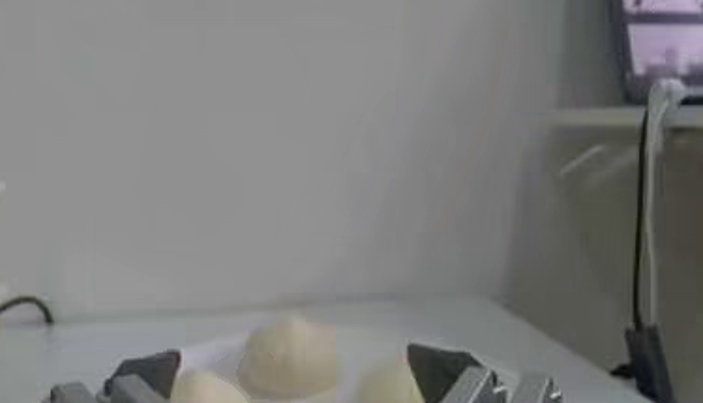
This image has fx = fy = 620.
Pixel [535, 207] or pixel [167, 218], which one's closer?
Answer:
pixel [167, 218]
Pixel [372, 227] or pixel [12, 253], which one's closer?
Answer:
pixel [12, 253]
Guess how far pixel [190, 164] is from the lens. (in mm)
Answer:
681 mm
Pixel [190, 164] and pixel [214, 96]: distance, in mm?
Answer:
80 mm
